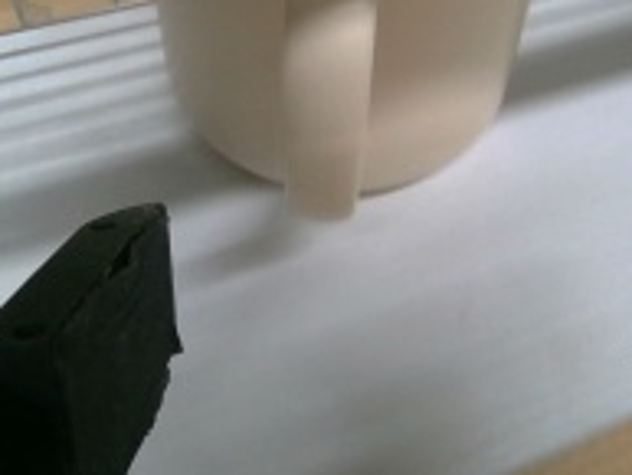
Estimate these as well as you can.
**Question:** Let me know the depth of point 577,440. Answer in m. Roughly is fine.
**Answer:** 0.14 metres

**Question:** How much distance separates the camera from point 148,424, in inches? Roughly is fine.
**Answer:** 4 inches

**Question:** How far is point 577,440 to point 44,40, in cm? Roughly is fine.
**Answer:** 16 centimetres

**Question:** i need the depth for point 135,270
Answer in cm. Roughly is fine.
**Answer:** 9 centimetres

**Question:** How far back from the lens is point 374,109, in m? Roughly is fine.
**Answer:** 0.14 metres

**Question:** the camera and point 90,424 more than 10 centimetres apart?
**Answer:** no

